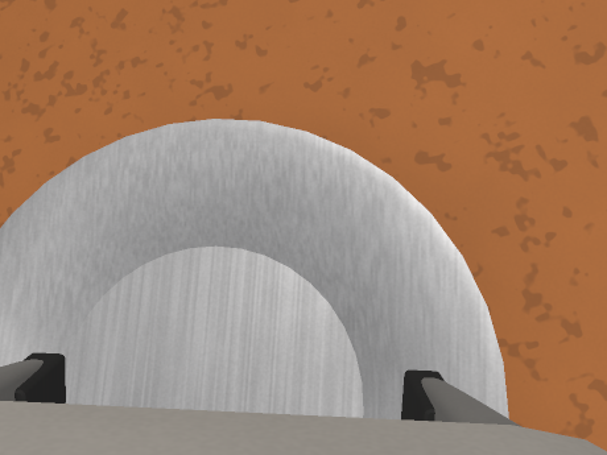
Q: Range to the surface at (593, 327)?
A: around 16.5 cm
Q: Range to the surface at (169, 38)?
A: around 21.1 cm
Q: Range to the plate at (227, 281)?
A: around 18.0 cm
Q: Range to the surface at (510, 372)?
A: around 16.5 cm
Q: Range to the surface at (330, 288)?
A: around 17.3 cm
Q: Range to the surface at (34, 198)?
A: around 18.6 cm
Q: Which has the lower depth value, the surface at (46, 162) or the surface at (524, 169)?
A: the surface at (524, 169)
Q: I want to know how far the surface at (510, 372) is from the plate at (227, 281).
A: around 7.7 cm
